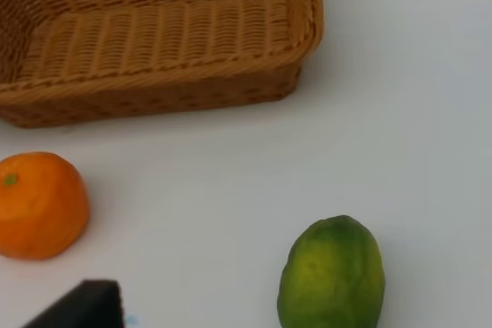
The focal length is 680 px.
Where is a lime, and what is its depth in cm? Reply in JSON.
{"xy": [331, 288], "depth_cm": 36.1}
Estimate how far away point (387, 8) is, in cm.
61.5
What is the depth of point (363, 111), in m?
0.53
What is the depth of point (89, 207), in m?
0.49
